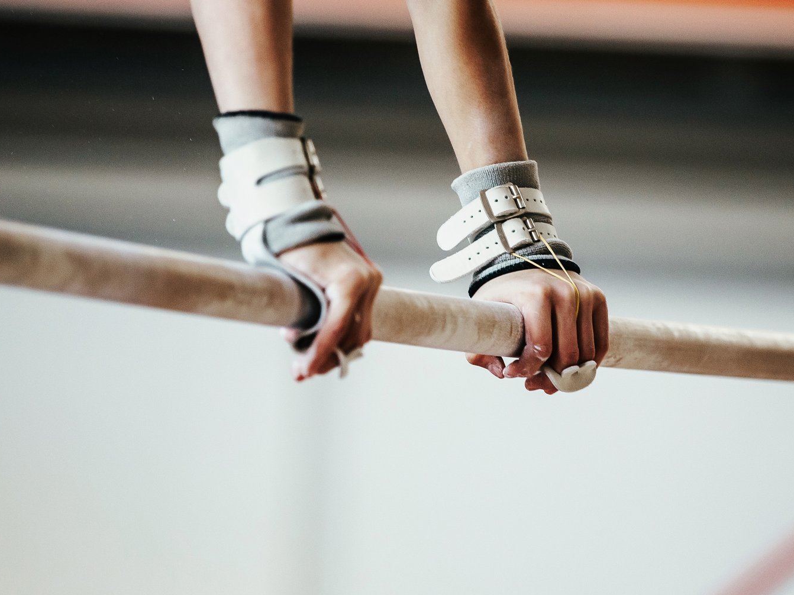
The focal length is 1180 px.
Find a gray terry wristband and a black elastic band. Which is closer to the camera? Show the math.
Gray terry wristband: at (300, 216), depth ≈ 82.6 cm
Black elastic band: at (522, 266), depth ≈ 100.4 cm
Compare the depths: 82.6 < 100.4
Closer to the camera: gray terry wristband
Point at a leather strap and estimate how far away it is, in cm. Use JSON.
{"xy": [489, 248], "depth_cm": 102.2}
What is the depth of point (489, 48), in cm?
103.0
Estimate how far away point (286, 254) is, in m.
0.82
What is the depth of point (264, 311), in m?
0.80
